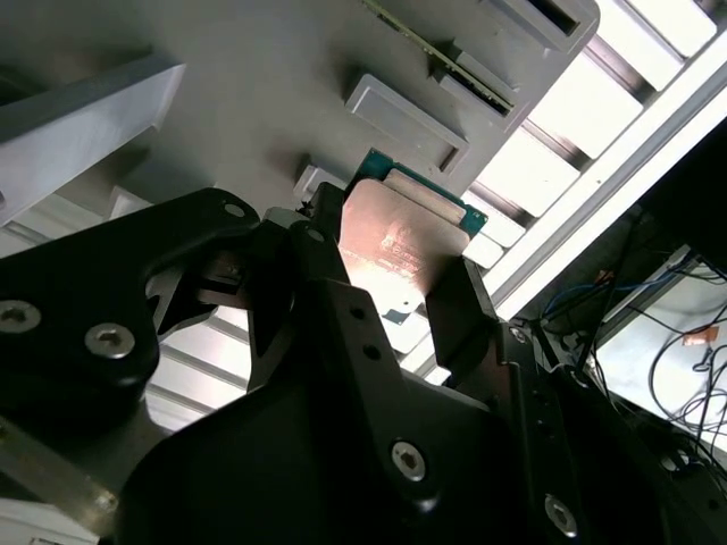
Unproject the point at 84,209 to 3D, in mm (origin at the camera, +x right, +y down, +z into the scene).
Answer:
(-148, -33, 239)

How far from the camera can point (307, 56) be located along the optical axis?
0.194 m

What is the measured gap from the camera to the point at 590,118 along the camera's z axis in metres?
0.216

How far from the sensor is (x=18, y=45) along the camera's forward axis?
19.2 cm

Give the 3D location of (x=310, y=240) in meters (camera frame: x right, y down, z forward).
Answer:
(-0.012, -0.007, 0.110)

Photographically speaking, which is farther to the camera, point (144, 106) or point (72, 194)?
point (72, 194)

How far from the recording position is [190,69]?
0.646ft

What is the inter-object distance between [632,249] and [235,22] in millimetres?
1264

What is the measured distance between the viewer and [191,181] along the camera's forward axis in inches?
8.74

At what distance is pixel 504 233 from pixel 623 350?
121.3cm

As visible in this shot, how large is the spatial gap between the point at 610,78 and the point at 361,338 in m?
0.198

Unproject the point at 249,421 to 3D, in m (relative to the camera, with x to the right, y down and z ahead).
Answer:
(-0.016, 0.022, 0.066)

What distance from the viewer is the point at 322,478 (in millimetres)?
63

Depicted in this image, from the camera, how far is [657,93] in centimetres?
21.0

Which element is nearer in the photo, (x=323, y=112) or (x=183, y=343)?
(x=323, y=112)

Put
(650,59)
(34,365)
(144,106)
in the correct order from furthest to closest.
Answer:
(650,59) → (144,106) → (34,365)

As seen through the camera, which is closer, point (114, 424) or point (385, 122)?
point (114, 424)

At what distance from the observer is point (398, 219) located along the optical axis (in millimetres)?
140

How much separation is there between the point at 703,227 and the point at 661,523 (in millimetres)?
1039

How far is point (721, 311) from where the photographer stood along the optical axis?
1165mm

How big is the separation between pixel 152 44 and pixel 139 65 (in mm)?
24

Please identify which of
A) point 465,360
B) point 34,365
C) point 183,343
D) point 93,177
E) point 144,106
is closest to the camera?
point 34,365

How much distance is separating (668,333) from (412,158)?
1301mm
